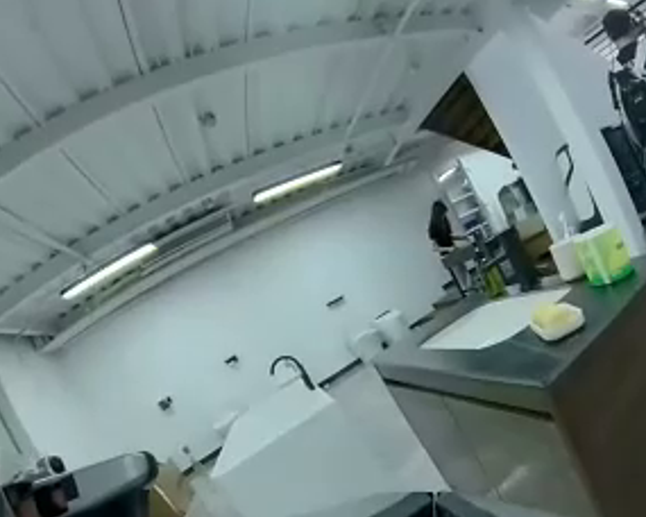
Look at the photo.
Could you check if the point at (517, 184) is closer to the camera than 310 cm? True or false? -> False
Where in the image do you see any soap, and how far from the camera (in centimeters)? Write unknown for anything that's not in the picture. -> (556, 318), 44 cm
